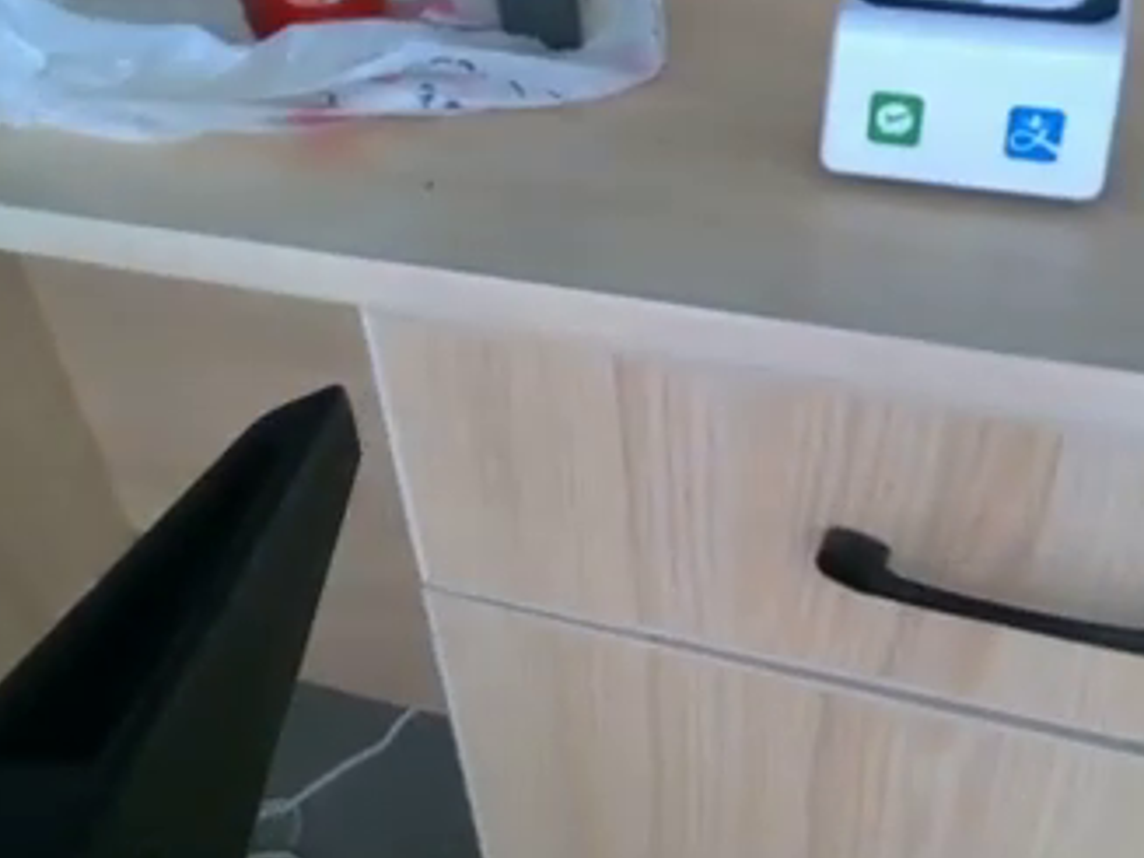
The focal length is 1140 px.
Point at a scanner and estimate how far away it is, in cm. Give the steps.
Location: (984, 50)
Endpoints: (838, 30), (1123, 64)
Size in pixels = √((1123 − 838)² + (64 − 30)²) = 287 px
Physical size ≈ 8.8 cm
Distance from the camera = focal length × physical size / size in pixels = 1140 × 8.8 / 287 = 35.0 cm
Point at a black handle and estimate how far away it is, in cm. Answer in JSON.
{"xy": [1026, 618], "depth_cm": 35.6}
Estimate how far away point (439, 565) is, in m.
0.441
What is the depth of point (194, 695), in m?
0.082
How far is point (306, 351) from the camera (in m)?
1.055
